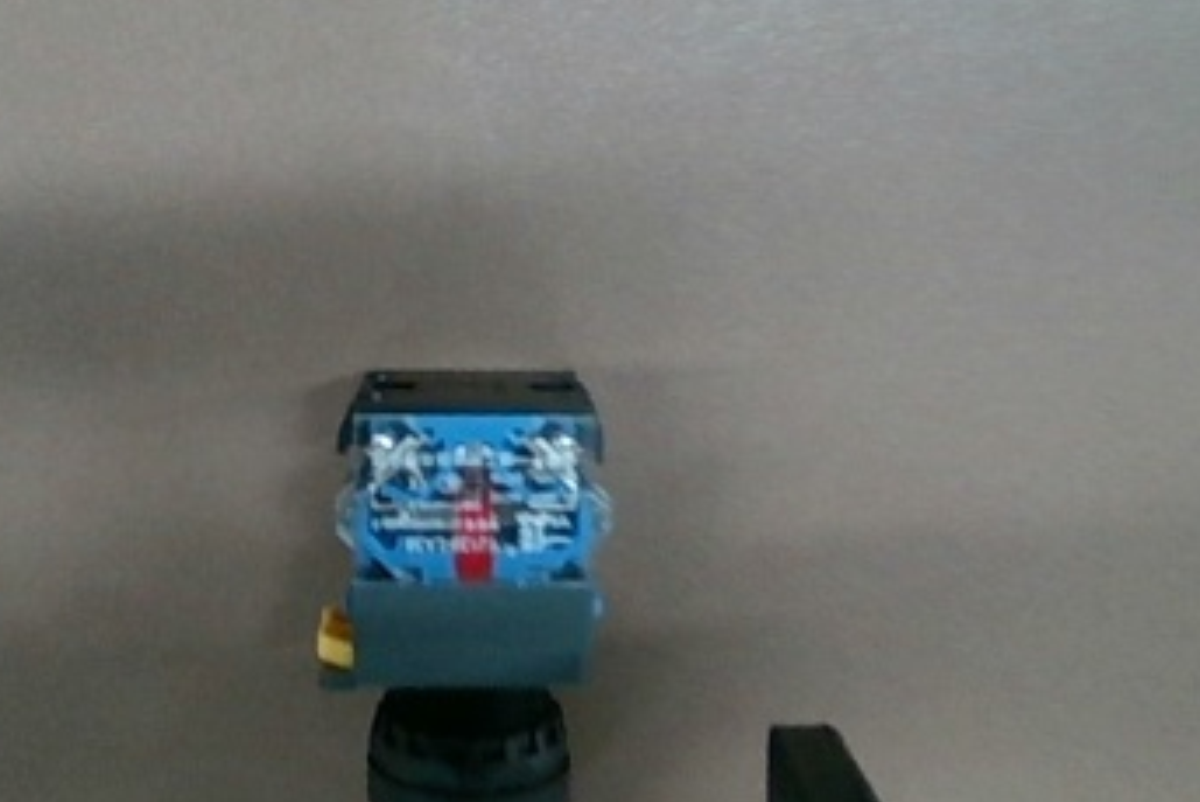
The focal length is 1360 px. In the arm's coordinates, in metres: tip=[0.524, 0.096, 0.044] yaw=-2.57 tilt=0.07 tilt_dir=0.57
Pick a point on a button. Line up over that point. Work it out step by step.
Button: at (460, 576)
Where the gripper would land: (386, 692)
Error right in the image: about 0.010 m
Error up in the image: about 0.016 m
Image right, in the arm's axes = (cos(yaw), sin(yaw)) = (cos(-2.57), sin(-2.57)) = (-0.841, -0.541)
Image up, in the arm's axes = (-sin(yaw), cos(yaw)) = (0.541, -0.841)
Move = error right * image right + error up * image up = 0.010 * (-0.841, -0.541) + 0.016 * (0.541, -0.841) = (0.000, -0.019) m
New position = tip + move = (0.524, 0.096) + (0.000, -0.019) = (0.524, 0.077) m
Distance to move = sqrt(0.000^2 + (-0.019)^2) = 0.019 m
Already lined up (within 0.02 m)? 0.019 < 0.02, so yes
